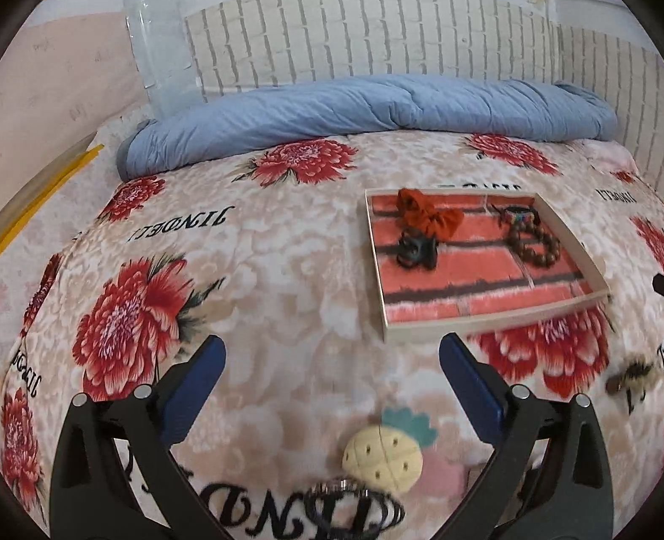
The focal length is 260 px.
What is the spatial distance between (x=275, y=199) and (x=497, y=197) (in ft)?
1.305

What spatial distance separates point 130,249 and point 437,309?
0.559 m

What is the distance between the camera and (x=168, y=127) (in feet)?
2.135

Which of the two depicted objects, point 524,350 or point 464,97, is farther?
point 464,97

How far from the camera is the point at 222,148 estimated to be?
0.654 metres

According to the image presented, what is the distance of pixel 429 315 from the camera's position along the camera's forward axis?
260mm

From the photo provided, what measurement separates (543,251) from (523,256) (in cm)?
5.5

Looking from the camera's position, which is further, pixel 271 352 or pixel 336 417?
pixel 271 352

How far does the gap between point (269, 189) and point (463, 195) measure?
0.359 meters

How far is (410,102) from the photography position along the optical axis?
61.0 cm

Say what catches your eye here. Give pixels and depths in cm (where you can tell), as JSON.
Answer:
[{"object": "shallow tray", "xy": [491, 322], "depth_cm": 21.5}, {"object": "rolled blue quilt", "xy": [372, 108], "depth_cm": 61.7}, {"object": "clear plastic container", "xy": [162, 58]}, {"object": "yellow pineapple keychain", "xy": [383, 456], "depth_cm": 14.6}, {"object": "pompom charm", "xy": [630, 376]}, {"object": "orange scrunchie", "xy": [428, 212], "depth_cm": 33.1}]

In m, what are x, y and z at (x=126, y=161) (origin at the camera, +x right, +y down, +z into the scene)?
(-0.719, -0.374, 0.642)

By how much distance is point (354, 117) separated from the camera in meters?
0.631

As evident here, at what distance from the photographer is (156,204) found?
555mm

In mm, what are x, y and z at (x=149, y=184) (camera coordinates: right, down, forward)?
(-600, -277, 671)

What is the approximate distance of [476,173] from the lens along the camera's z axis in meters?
0.458

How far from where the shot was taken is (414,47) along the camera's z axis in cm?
75.8

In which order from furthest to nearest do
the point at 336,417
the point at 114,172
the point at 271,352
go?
the point at 114,172, the point at 271,352, the point at 336,417
